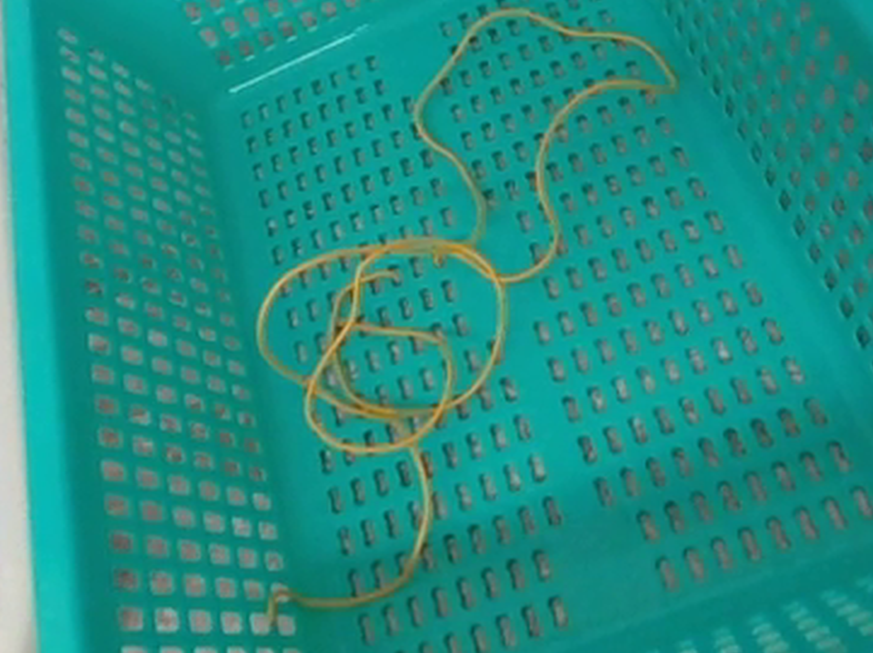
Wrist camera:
The picture puts the teal latticed plastic basket near (x=825, y=344) at a depth of 305 mm.
The lateral move that lines the hand up with the teal latticed plastic basket near (x=825, y=344) is 132 mm to the right.
